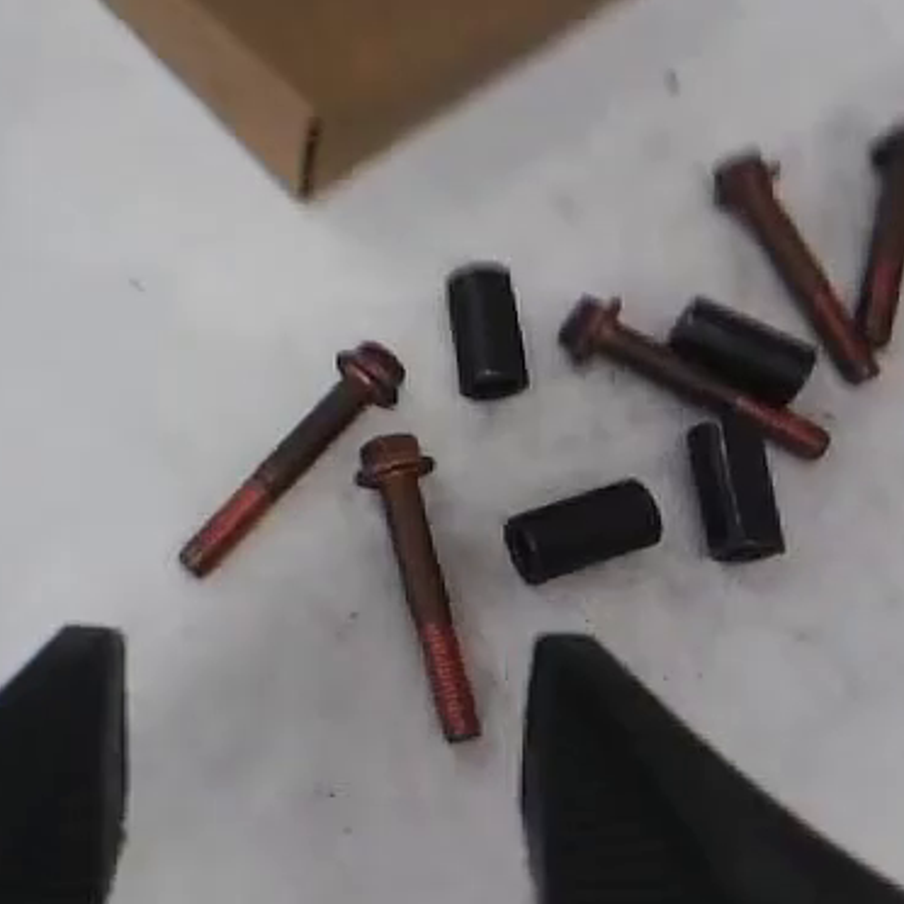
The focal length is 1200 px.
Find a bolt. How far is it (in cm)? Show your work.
Pixel: (416, 579)
Opposite edges: (389, 435), (445, 738)
Size in the image = √((445 - 389)² + (738 - 435)²) = 308 px
Actual size ≈ 7.3 cm
Depth = focal length · actual size / size in the image = 1200 · 7.3 / 308 = 28.4 cm
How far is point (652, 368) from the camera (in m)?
0.318
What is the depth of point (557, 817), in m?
0.109
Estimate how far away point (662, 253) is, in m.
0.350
